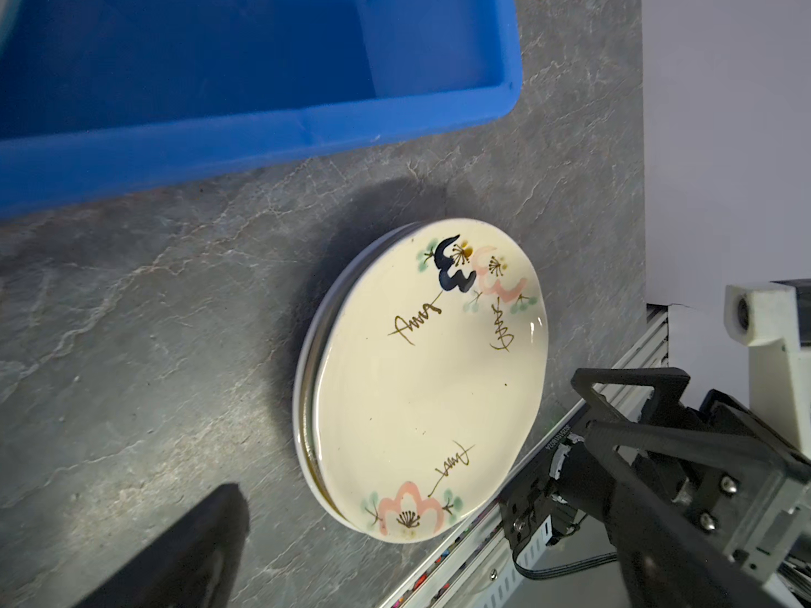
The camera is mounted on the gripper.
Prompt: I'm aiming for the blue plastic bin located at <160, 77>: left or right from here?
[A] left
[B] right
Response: A

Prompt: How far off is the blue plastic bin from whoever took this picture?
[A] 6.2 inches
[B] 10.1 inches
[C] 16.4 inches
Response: A

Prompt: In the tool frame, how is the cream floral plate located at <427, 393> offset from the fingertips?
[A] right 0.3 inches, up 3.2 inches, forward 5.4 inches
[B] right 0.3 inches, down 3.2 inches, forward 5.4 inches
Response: B

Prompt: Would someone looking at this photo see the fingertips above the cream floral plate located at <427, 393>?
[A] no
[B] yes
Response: A

